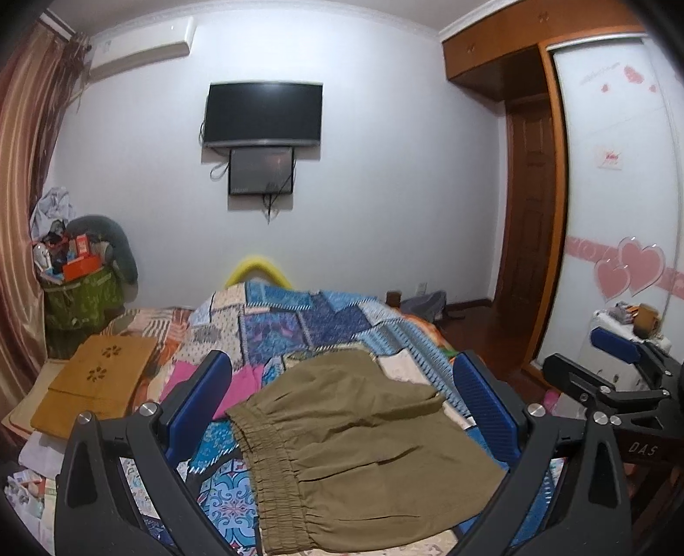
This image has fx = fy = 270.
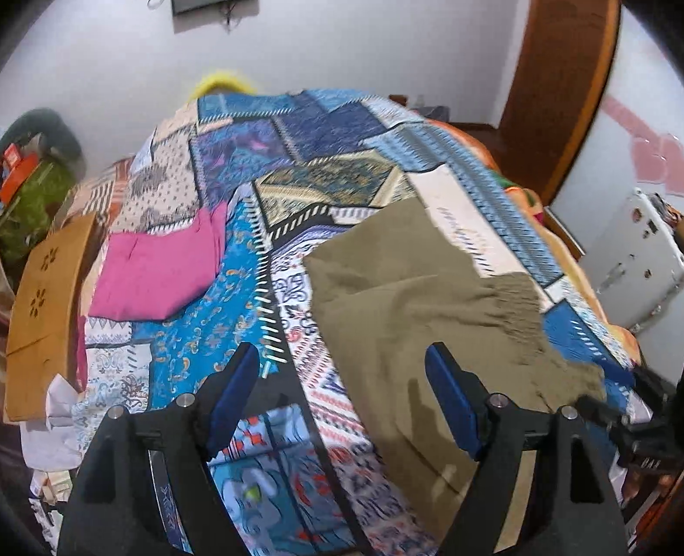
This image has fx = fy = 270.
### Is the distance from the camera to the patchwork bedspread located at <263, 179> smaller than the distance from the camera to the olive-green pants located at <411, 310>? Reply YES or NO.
NO

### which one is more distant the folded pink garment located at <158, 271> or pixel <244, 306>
the folded pink garment located at <158, 271>

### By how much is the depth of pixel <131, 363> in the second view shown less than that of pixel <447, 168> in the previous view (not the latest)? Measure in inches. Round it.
64 in

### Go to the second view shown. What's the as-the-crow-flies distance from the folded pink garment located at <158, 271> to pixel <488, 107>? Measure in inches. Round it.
98 in

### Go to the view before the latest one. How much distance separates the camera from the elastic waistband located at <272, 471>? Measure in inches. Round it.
11 in

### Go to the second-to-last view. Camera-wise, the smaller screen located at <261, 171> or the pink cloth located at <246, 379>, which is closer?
the pink cloth

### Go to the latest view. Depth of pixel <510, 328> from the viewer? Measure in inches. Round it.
7 in

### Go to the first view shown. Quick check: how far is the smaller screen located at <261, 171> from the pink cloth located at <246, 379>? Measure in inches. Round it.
50 in

